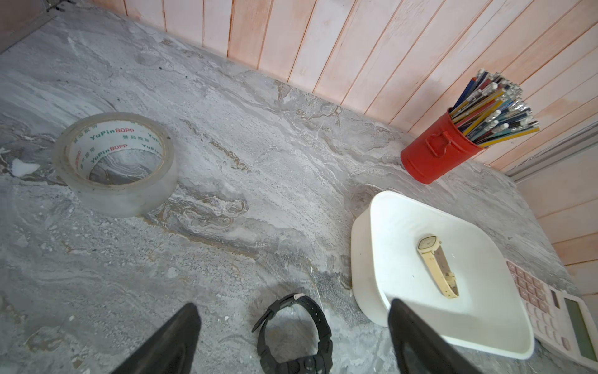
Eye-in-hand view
<question>When the wrist drifts right in the image from above the cream watch, is it going away from or toward the tape roll?</question>
<answer>away from</answer>
<question>Would tapping the tape roll from the right move it closer to the middle of the image?</question>
<answer>no</answer>
<question>To place a caption next to the cream watch inside the gap between the cream watch and the gripper, should it sit to the left or right of the cream watch?</question>
<answer>left</answer>
